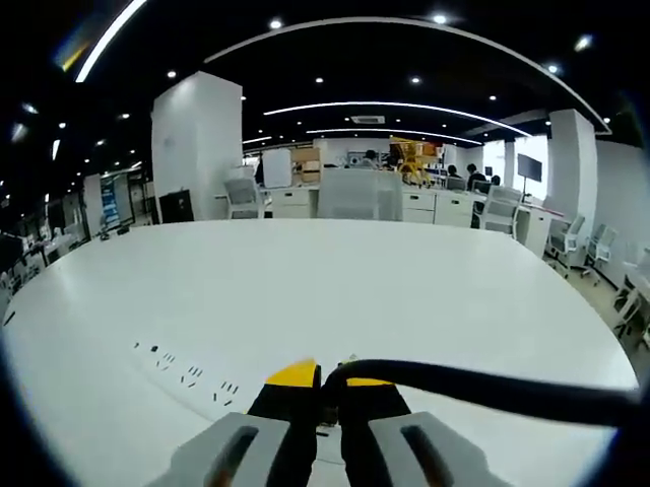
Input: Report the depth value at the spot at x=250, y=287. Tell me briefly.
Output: It's about 30.2 cm away.
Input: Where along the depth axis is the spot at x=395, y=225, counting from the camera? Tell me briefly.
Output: Looks like 60.6 cm.
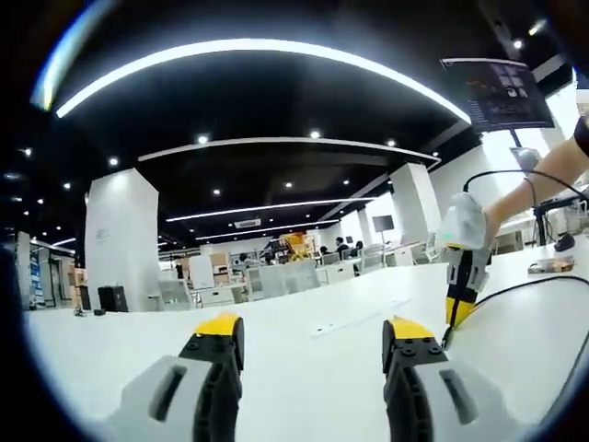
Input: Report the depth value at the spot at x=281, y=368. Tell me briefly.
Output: It's about 24.4 cm away.
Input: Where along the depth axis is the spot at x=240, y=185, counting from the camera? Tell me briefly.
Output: Looks like 407.7 cm.
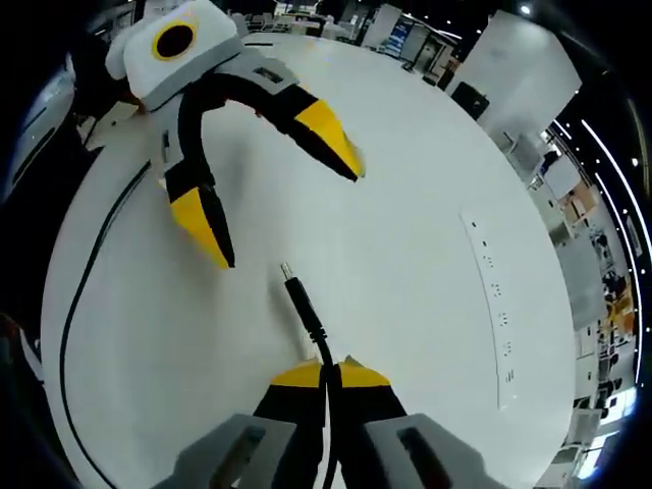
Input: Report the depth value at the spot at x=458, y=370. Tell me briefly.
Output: It's about 16.9 cm away.
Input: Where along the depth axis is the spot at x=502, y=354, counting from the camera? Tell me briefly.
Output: Looks like 19.1 cm.
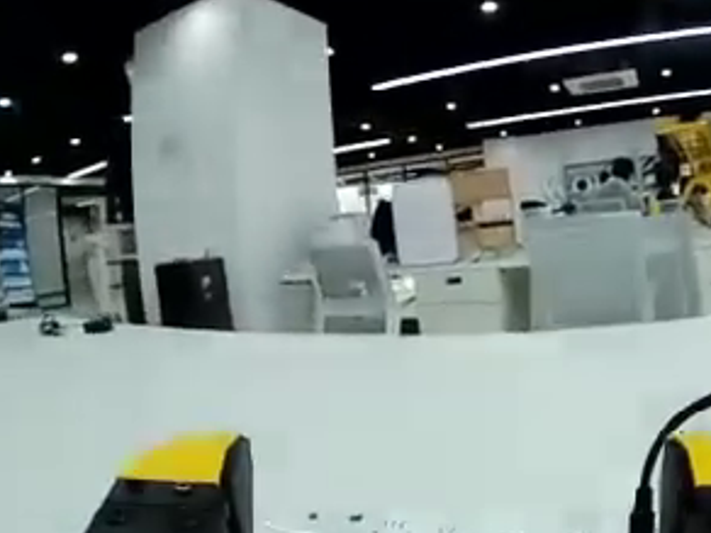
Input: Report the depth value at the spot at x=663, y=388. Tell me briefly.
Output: It's about 47.7 cm away.
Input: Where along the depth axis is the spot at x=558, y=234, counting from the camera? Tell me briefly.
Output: Looks like 127.3 cm.
